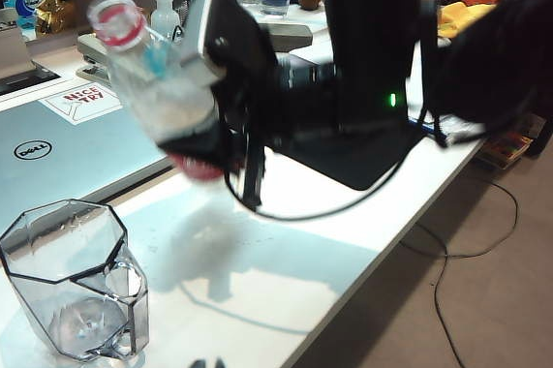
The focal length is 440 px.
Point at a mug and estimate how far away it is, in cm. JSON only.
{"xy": [79, 278], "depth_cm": 26.8}
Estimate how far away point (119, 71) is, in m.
0.299
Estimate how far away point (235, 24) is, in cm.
29.1
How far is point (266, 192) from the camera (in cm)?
51.4
